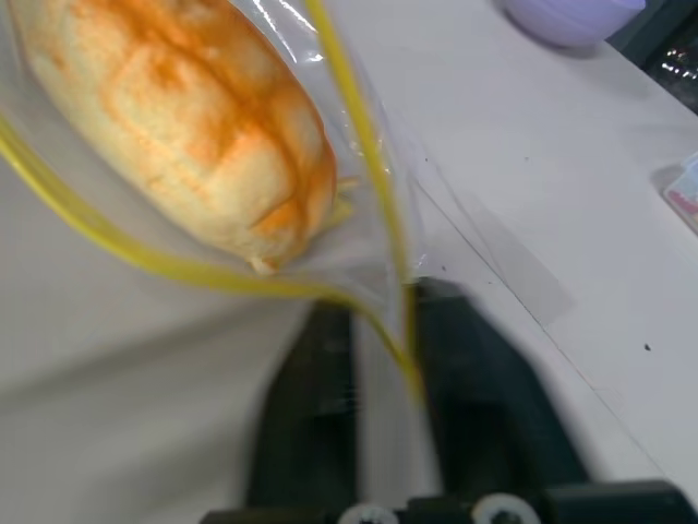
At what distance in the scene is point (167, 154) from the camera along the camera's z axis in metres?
0.087

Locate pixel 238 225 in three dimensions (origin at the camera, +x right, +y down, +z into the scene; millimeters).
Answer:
(-23, -8, 95)

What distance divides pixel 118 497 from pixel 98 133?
0.273ft

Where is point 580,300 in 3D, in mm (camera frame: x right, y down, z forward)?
(107, 18, 191)

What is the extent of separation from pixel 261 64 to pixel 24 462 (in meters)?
0.099

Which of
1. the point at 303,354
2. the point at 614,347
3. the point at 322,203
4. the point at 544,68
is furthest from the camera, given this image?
the point at 544,68

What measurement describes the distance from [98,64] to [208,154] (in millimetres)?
40

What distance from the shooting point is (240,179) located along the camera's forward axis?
88 mm

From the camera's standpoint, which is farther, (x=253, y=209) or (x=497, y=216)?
(x=497, y=216)

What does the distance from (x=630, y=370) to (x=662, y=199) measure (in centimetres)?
18.1

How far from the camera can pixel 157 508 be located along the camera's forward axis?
9.4 centimetres

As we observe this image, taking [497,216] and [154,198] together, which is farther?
[497,216]

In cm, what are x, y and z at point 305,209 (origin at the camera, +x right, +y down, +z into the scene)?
(-0.9, -1.3, 11.0)

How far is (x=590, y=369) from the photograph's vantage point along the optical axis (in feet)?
0.555

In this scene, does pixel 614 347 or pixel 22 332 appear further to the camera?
pixel 614 347

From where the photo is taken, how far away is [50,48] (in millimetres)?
101

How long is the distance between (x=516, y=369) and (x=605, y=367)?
13.1 cm

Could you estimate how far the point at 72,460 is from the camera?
94 mm

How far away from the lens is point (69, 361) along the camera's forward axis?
0.104 m

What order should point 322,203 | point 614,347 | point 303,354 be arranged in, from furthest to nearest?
point 614,347 > point 322,203 > point 303,354

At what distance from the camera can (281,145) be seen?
0.307ft

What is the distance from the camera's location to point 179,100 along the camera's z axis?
8.9cm
